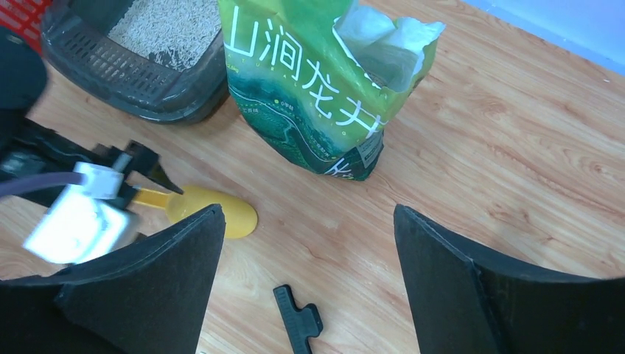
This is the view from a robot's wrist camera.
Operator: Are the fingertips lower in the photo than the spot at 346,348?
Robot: No.
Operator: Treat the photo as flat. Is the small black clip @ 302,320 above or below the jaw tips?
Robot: Below.
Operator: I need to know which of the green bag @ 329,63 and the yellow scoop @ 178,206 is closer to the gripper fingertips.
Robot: The green bag.
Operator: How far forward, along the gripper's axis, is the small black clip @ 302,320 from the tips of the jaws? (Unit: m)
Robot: 0.027 m.
